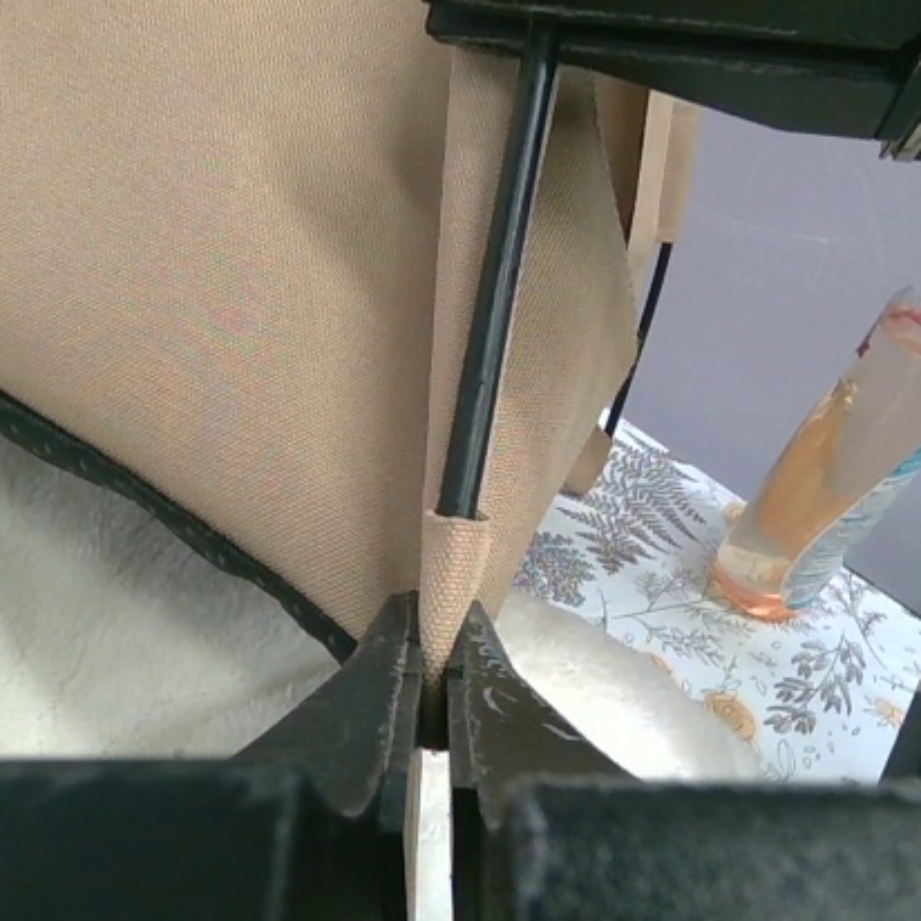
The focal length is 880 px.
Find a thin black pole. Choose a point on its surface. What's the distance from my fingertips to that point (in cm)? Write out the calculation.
Where the fingertips would meet: at (432, 622), depth ≈ 14.9 cm
Thin black pole: at (488, 343), depth ≈ 13.6 cm
Forward = object depth − fingertip depth = 13.6 − 14.9 = -1.3 cm
Right of the fingertips ≈ 0.9 cm
Down from the fingertips ≈ -4.5 cm
Straight-line distance = √(forward² + right² + down²) = √((-1.3)² + 0.9² + (-4.5)²) = 4.8 cm
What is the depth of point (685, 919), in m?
0.031
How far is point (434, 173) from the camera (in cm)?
16.5
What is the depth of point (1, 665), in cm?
21.4
